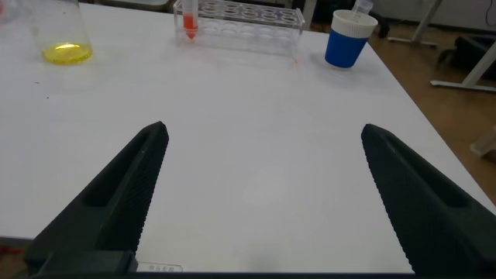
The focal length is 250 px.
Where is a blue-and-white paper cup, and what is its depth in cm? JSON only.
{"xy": [352, 27], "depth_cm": 42.8}
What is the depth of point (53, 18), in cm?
35.7
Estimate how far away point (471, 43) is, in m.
2.168
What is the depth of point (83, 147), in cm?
28.4
